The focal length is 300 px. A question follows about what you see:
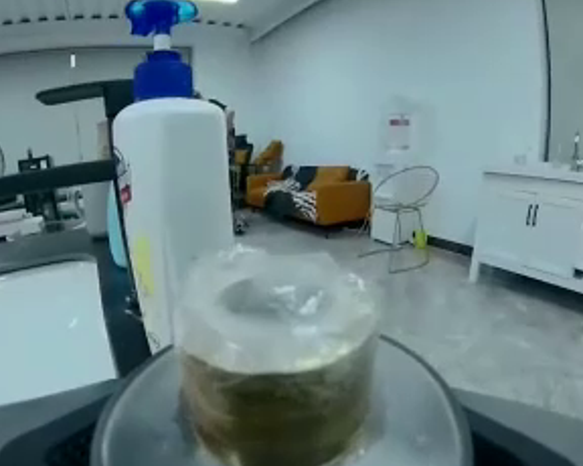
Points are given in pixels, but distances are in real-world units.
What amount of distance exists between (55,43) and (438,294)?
17.507 ft

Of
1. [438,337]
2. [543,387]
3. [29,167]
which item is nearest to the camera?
[543,387]

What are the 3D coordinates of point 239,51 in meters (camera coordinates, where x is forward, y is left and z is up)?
(4.623, 0.843, 3.007)

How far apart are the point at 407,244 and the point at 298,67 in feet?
9.088

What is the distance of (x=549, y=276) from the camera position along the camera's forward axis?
1.495m

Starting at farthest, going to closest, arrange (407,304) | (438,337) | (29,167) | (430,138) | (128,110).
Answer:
1. (29,167)
2. (430,138)
3. (407,304)
4. (438,337)
5. (128,110)

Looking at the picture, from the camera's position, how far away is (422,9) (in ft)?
7.582

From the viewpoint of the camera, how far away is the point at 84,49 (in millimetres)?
3509

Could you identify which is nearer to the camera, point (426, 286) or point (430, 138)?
point (426, 286)

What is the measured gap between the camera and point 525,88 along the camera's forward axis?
5.985 ft

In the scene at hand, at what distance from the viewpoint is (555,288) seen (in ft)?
5.520

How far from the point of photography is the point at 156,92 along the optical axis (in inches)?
5.33

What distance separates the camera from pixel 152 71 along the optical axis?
135 mm

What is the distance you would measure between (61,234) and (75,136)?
4.471m

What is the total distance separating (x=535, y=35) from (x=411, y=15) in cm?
114.8

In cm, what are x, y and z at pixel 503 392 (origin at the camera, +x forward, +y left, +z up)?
(97.1, -82.7, -61.3)

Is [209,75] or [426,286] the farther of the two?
[209,75]

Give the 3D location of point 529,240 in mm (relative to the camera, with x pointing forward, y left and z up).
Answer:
(1578, -1431, -35)

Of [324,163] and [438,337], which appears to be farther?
[324,163]

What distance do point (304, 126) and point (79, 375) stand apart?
162.21 inches

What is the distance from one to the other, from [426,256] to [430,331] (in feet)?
3.715

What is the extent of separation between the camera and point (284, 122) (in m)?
4.337

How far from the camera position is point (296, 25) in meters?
3.736
